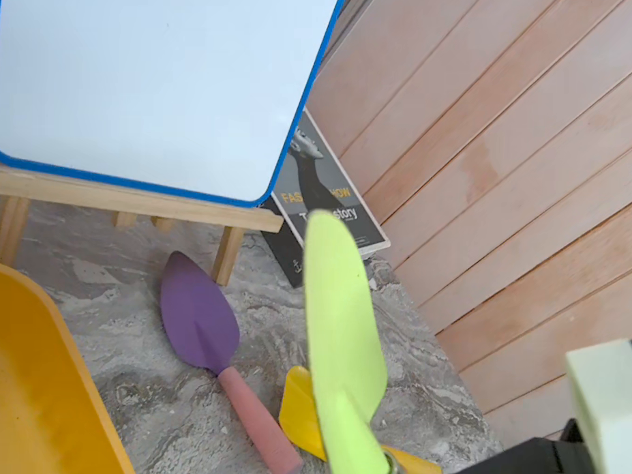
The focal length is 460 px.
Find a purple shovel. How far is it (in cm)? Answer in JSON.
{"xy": [198, 314], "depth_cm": 40.9}
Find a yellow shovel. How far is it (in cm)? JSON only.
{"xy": [298, 416], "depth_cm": 41.3}
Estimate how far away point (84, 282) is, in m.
0.365
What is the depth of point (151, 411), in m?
0.350
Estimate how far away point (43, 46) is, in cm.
25.8
